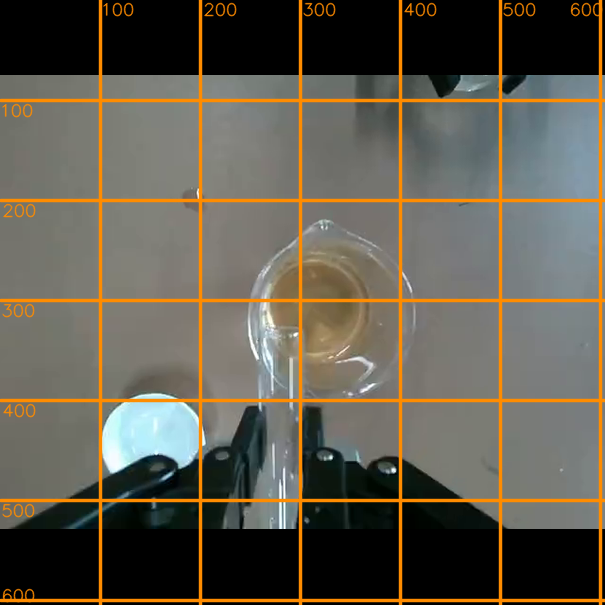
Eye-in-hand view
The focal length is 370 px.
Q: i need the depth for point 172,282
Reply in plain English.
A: It's about 10.2in away.
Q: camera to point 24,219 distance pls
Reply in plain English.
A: Approximately 9.7in.
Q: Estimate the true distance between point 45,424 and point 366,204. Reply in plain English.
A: Around 10.9in.
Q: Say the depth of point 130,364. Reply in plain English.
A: I'd estimate 10.2in.
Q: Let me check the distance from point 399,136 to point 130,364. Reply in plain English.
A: I get 9.9in.
